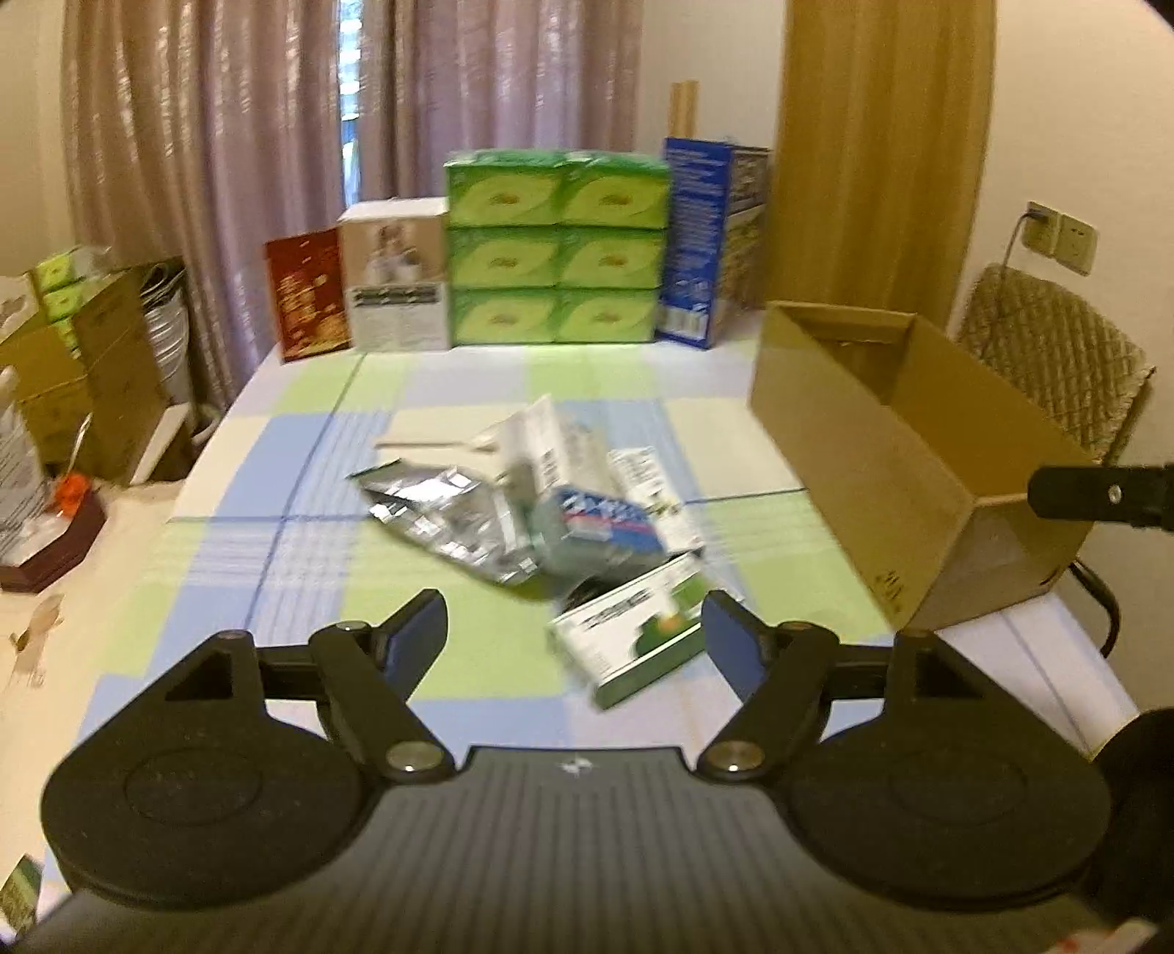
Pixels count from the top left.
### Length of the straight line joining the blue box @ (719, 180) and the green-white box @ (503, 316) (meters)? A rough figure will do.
Roughly 0.32 meters.

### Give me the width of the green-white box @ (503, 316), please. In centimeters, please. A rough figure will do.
Roughly 7 centimeters.

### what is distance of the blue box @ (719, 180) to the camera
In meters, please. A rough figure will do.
Roughly 0.58 meters.

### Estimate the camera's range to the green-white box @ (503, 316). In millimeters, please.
Roughly 671 millimeters.

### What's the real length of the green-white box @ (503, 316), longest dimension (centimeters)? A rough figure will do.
Roughly 13 centimeters.

